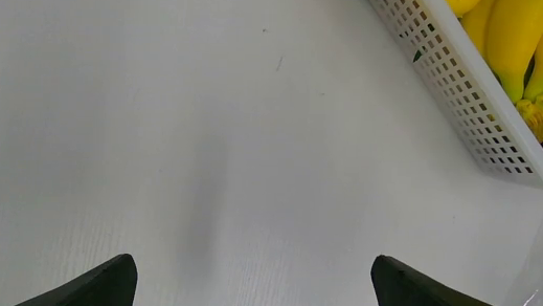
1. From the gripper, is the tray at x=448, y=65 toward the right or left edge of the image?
Right
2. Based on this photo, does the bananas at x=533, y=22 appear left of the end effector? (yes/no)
No
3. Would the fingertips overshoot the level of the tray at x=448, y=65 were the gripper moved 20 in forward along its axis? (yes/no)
Yes
